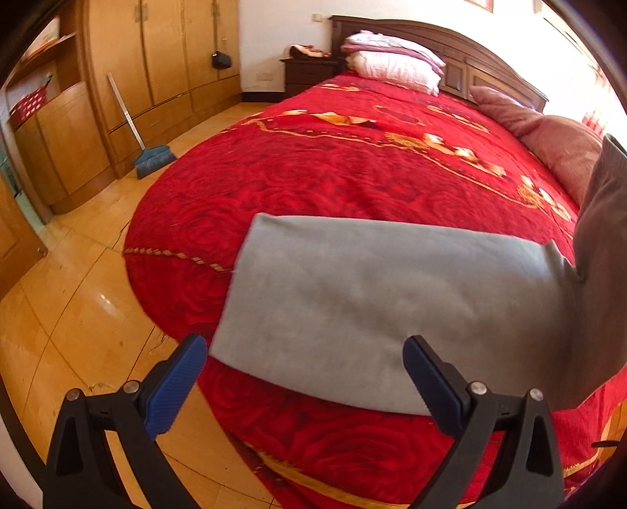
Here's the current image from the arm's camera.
Is it pixel 436,434 or pixel 261,214 that's farther from the camera?
pixel 261,214

Checking: how far is pixel 170,161 from my camera right now in centimetres?
120.8 centimetres

Under 39 centimetres from the camera, pixel 314,91? Write 1 for yes and 0 for no.
0

